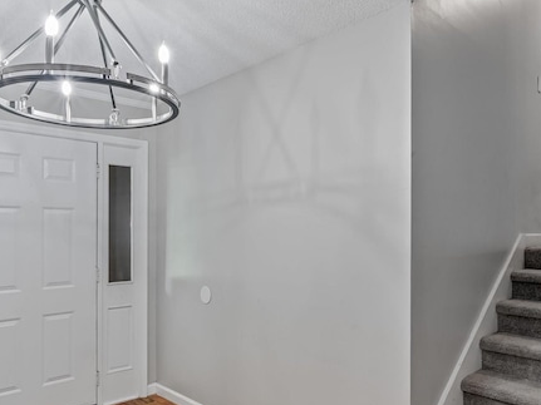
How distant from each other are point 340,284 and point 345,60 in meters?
1.17

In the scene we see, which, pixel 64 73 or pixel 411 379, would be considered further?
pixel 411 379

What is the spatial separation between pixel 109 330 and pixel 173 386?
0.68 metres

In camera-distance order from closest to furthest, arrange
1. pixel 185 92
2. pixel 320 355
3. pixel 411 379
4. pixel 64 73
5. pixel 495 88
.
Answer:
1. pixel 64 73
2. pixel 411 379
3. pixel 320 355
4. pixel 495 88
5. pixel 185 92

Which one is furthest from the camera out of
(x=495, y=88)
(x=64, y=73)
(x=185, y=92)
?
(x=185, y=92)

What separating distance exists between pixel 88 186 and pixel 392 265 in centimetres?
238

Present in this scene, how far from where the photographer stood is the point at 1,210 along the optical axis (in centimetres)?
301

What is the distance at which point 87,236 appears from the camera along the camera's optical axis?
3.38 meters

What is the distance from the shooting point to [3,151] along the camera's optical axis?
304cm

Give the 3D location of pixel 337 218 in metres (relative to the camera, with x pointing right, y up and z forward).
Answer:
(0.35, -0.09, 2.39)

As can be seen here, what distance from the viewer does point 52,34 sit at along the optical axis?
1356 mm

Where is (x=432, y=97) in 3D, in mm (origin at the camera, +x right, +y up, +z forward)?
(796, 513, 2267)

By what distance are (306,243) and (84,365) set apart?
2045 millimetres

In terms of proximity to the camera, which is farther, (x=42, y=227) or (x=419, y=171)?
(x=42, y=227)

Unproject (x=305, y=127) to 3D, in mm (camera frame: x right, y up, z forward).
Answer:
(198, 420, 2587)

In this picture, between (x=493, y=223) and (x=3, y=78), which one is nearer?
(x=3, y=78)

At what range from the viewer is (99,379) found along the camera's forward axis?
3.36 m

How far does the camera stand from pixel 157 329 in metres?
3.69

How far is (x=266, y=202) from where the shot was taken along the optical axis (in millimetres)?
2814

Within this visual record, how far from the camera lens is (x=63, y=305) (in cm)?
323

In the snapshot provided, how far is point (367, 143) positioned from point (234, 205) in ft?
3.64

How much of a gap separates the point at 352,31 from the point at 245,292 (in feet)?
5.45

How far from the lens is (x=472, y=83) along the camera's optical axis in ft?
8.58
